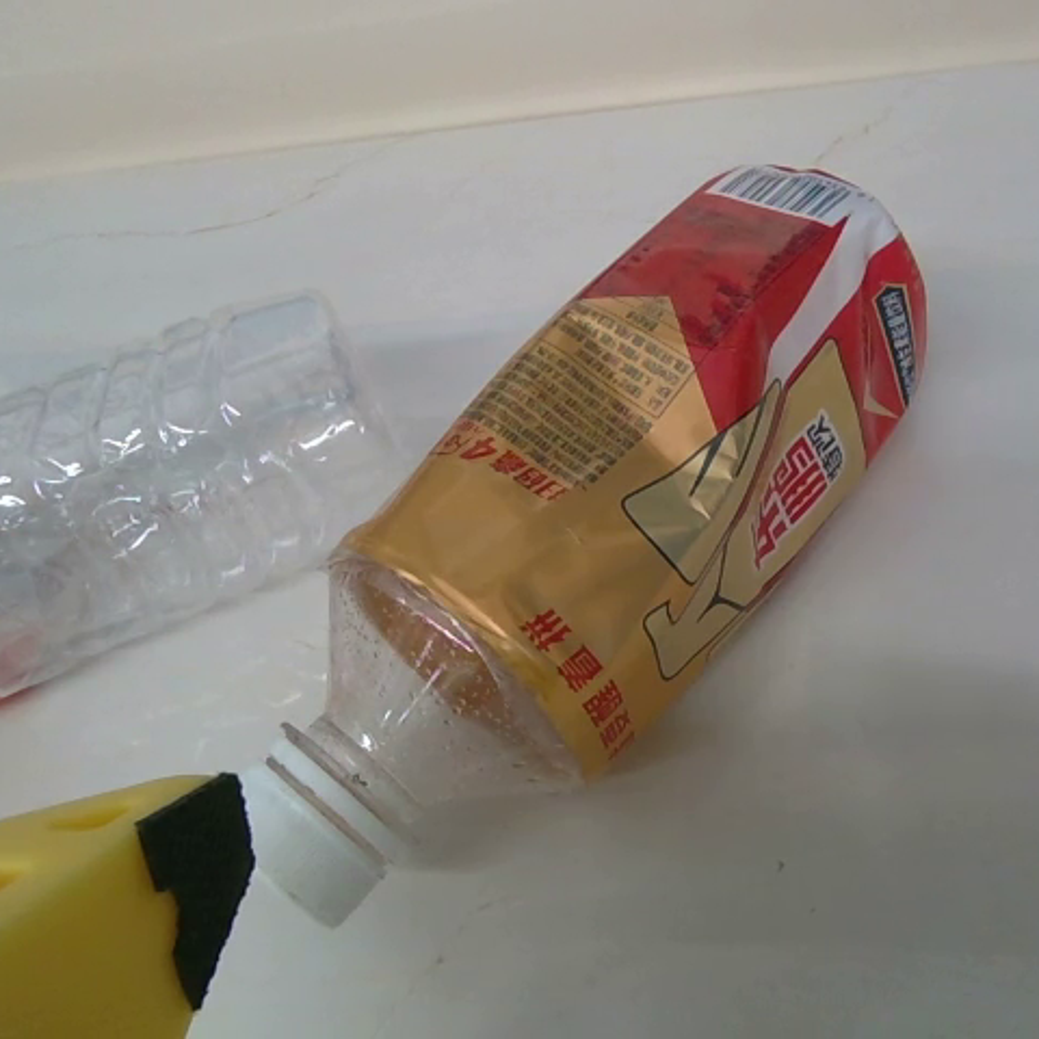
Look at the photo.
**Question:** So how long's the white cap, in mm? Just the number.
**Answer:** 28

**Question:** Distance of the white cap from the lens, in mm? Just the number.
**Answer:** 133

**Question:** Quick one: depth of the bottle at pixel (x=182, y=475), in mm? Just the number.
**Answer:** 195

